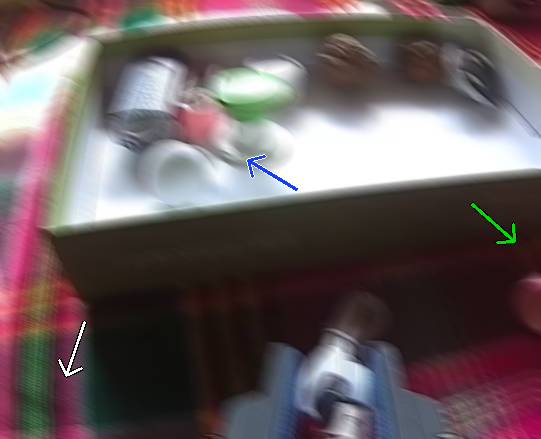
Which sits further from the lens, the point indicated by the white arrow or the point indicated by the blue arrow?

The point indicated by the blue arrow

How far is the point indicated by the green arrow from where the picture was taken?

17.8 centimetres

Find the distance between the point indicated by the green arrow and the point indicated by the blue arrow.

12.1 centimetres

